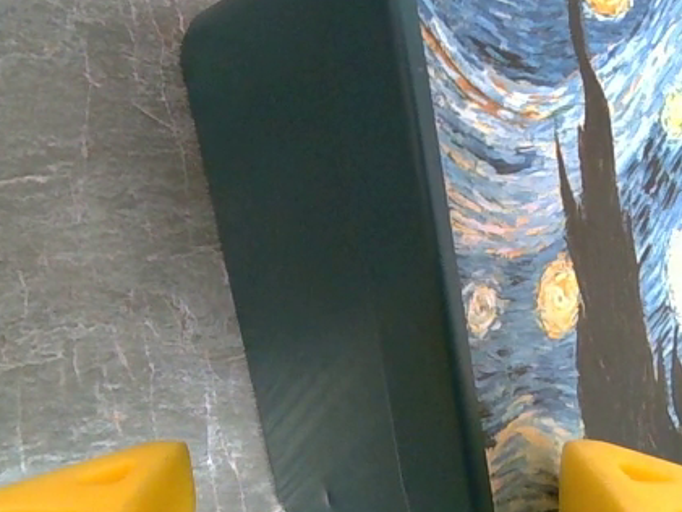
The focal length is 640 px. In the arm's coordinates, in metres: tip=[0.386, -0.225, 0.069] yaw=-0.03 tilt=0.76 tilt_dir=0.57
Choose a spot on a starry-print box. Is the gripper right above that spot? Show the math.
Starry-print box: at (545, 128)
Going straight down, the gripper lands at: (371, 472)
Error right in the image ≈ 0.017 m
Error up in the image ≈ 0.050 m
Image right, in the arm's axes = (cos(yaw), sin(yaw)) = (cos(-0.03), sin(-0.03)) = (1.000, -0.030)
Image up, in the arm's axes = (-sin(yaw), cos(yaw)) = (0.030, 1.000)
Move = error right * image right + error up * image up = 0.017 * (1.000, -0.030) + 0.050 * (0.030, 1.000) = (0.019, 0.049) m
Goal = tip + move = (0.386, -0.225) + (0.019, 0.049) = (0.405, -0.176) m
Distance to move = sqrt(0.019^2 + 0.049^2) = 0.053 m
Lined up (within 0.02 m)? 0.053 >= 0.02, so no
